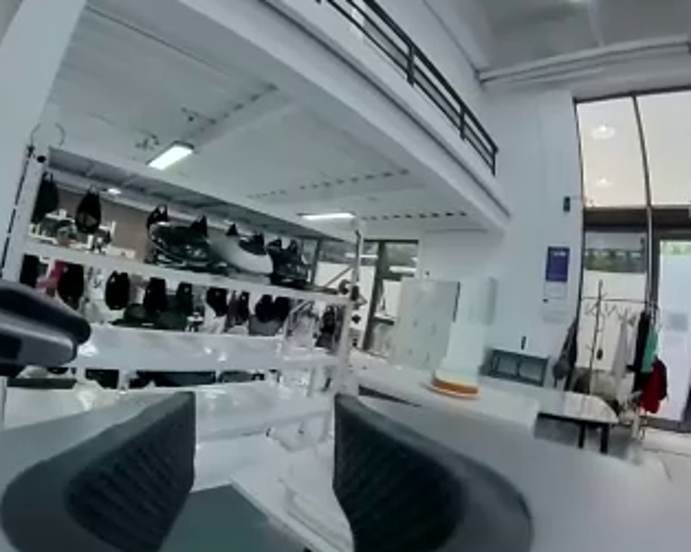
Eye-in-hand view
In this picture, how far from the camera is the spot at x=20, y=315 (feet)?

0.7

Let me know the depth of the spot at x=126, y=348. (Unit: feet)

4.3

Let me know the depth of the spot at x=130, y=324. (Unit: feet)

6.8

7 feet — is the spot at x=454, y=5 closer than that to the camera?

no

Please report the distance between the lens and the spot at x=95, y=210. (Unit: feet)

4.6

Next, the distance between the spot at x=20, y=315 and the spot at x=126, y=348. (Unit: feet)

4.4

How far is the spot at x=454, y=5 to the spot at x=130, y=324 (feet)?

17.0

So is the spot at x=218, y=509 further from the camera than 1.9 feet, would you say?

yes

